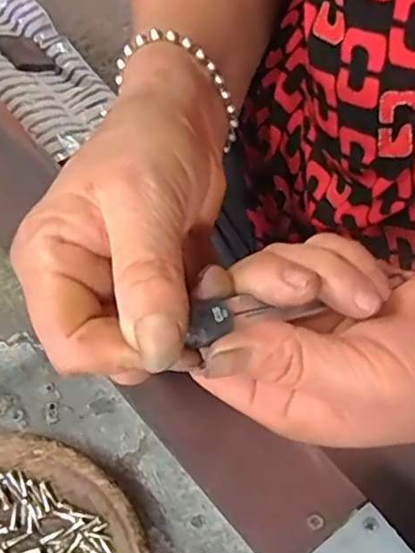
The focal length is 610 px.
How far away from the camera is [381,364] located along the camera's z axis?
199 millimetres

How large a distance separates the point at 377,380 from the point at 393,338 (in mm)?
20

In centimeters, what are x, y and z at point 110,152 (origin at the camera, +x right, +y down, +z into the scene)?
(-3.3, -4.2, 21.1)

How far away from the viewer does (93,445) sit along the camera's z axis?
25.7 cm

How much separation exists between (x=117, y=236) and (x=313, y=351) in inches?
2.97

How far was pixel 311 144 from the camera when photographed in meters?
0.329

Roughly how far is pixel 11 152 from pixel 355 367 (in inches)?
8.12

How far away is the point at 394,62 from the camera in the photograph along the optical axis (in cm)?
24.8

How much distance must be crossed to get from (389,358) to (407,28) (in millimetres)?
129

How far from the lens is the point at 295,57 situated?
13.80 inches

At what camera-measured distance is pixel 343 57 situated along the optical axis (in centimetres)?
26.2

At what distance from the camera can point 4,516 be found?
0.234 metres

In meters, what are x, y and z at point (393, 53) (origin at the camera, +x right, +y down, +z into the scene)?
(0.072, -0.086, 0.247)

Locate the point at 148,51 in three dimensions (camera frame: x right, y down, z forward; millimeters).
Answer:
(-26, -95, 268)

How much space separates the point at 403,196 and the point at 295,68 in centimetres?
11.8

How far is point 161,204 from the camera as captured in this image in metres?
0.198

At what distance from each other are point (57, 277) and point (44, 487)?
9.3 centimetres

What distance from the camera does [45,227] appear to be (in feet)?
0.676
